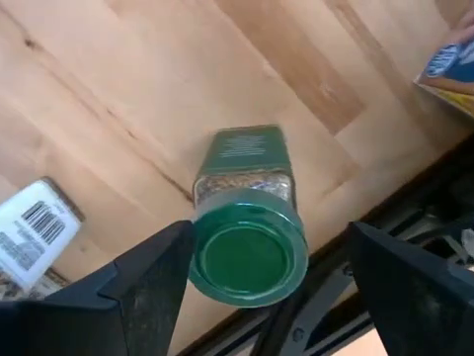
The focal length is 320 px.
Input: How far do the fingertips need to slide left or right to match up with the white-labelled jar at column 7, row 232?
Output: 131 mm left.
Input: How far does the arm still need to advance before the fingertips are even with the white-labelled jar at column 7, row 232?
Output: 48 mm.
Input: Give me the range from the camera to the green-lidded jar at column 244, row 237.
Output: 106 mm.
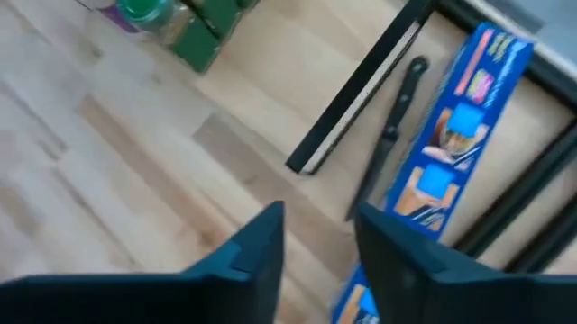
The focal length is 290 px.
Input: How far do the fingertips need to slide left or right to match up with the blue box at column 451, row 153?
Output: 143 mm right.
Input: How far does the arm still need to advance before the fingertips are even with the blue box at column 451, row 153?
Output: 175 mm.
